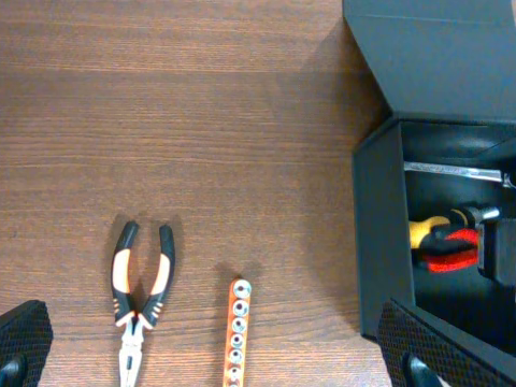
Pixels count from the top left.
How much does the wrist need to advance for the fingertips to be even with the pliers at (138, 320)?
Roughly 153mm.

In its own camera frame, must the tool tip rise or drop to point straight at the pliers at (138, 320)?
Down.

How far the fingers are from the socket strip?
Roughly 221mm.

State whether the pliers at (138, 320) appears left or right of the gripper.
Left.

